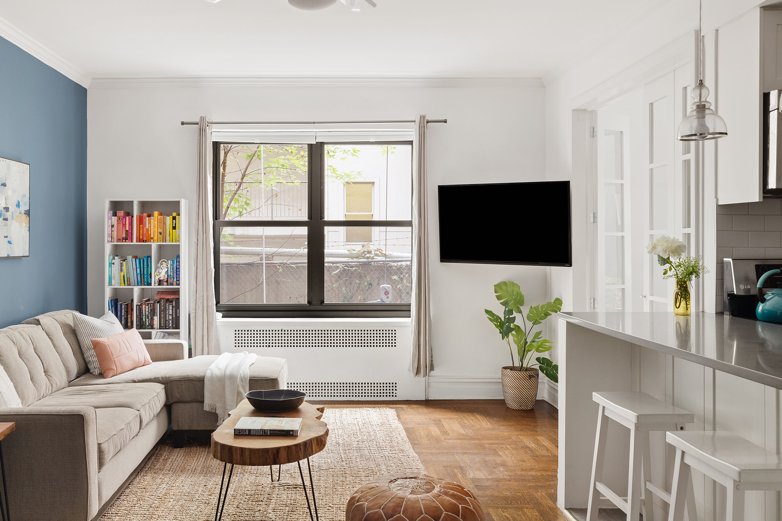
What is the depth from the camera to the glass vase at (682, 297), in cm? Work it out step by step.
Edge pixels: (682, 280), (681, 315)
Actual size across the view ~ 16.7 cm
Size in pixels = sqrt((682 - 681)**2 + (315 - 280)**2) = 35 px
Focal length ~ 640 px
Depth = focal length * actual size / size in pixels = 640 * 16.7 / 35 = 305.4 cm
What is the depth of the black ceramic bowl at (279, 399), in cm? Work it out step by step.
Edge pixels: (246, 397), (305, 397)
Actual size across the view ~ 29.0 cm
Size in pixels = 305 - 246 = 59 px
Depth = focal length * actual size / size in pixels = 640 * 29.0 / 59 = 314.6 cm
